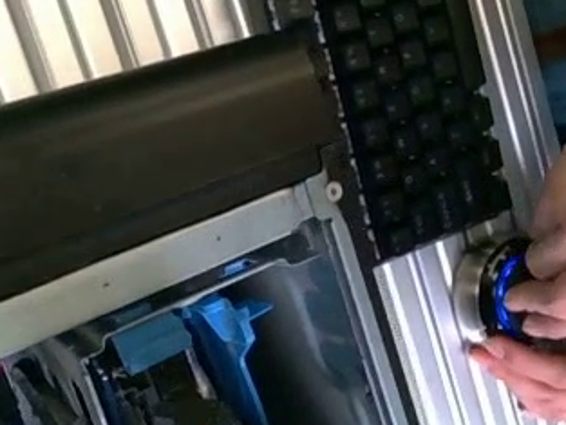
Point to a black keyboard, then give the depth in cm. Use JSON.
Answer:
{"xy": [377, 0], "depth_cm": 35.5}

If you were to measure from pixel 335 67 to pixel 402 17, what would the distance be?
4.7 cm

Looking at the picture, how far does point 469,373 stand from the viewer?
430mm

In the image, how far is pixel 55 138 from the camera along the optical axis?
0.150 m

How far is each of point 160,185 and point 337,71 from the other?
0.210 meters

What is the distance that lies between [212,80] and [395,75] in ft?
0.691

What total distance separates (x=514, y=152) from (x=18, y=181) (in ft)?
1.200

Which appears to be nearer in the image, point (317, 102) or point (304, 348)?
point (317, 102)

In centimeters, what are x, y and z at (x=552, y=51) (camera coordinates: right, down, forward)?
(18.1, -10.8, 47.2)

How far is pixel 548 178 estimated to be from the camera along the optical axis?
0.372 m

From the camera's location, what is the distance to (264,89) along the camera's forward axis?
17.2 cm

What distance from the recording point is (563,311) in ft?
1.183

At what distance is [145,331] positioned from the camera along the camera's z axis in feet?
0.568

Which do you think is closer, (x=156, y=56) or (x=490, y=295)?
(x=156, y=56)

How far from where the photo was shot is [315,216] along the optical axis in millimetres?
179

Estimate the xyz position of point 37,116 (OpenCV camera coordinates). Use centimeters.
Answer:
(-5.2, -2.0, 15.1)

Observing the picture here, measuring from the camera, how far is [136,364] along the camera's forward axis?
167 mm

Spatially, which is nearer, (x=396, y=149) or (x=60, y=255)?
(x=60, y=255)

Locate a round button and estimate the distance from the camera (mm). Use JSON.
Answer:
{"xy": [501, 292], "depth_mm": 401}
